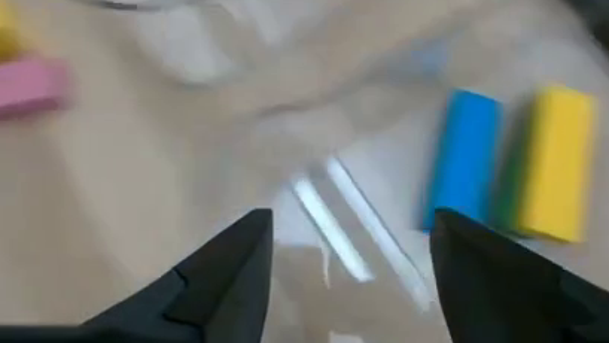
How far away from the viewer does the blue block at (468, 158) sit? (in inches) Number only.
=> 9.8
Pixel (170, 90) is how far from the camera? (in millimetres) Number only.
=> 270
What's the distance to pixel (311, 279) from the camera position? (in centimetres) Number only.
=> 25.2
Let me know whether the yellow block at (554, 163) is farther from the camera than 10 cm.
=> yes
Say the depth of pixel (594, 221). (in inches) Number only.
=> 10.3
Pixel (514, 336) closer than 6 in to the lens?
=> yes
